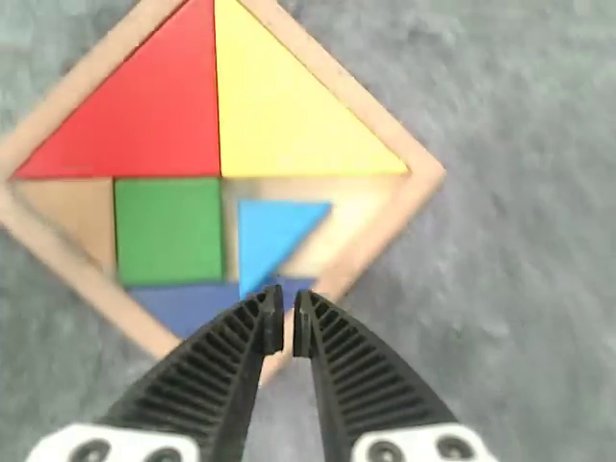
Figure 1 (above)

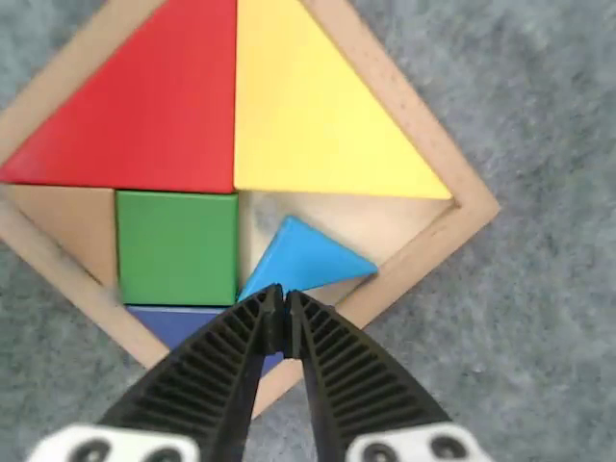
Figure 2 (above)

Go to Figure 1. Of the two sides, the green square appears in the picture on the left.
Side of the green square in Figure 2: left.
